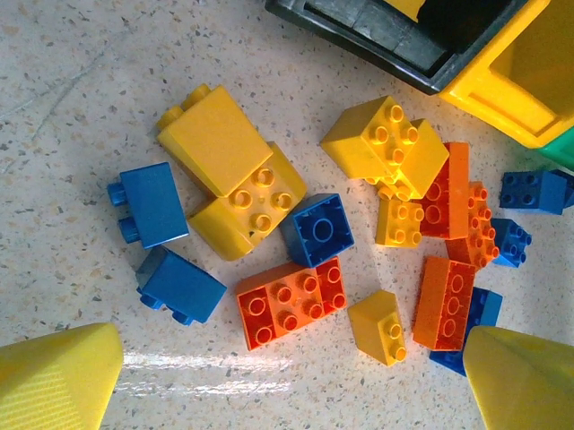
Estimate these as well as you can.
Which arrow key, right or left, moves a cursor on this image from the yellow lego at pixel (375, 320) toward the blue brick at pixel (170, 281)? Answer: left
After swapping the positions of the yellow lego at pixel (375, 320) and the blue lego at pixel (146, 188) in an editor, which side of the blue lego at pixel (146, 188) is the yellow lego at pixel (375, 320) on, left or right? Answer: left
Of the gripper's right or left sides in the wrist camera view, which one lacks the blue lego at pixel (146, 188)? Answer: right
